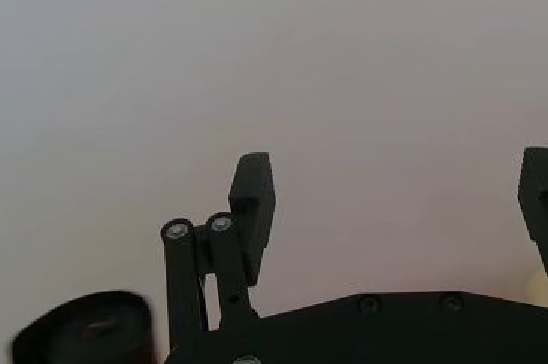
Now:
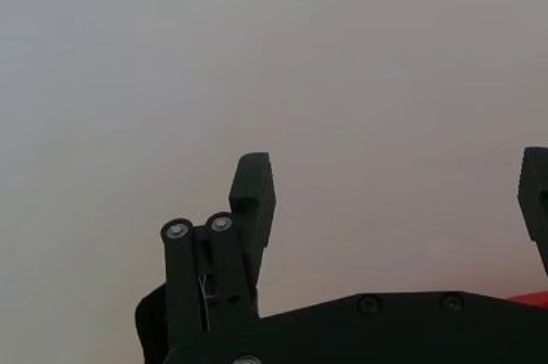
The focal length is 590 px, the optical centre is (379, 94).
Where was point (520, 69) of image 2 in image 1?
[451, 75]
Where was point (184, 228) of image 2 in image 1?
on the gripper
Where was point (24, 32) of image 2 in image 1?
out of view
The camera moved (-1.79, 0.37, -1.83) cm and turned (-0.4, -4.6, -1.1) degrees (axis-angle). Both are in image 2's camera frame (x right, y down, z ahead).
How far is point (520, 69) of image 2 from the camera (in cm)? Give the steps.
In image 1: (451, 75)
Lens distortion: small
Corrected for the turn = (451, 75) rotated by (0.4, 4.6, 1.1) degrees = (500, 72)
Disparity in x = 500 − 520 = -20 px
Pixels from centre = 500 − 379 = 121 px
Depth = (focal length × move right − pixels from centre × move ahead) ÷ disparity = (590 × (-1.79) − 121 × (-1.83)) ÷ (-20) = (-1056.1 − (-221.43)) ÷ (-20) = -834.67 ÷ (-20) = 41.7 cm
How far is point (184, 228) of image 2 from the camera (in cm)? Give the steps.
In image 1: it moves with the camera, so can't triangulate
Estimated depth ≈ 14.6 cm
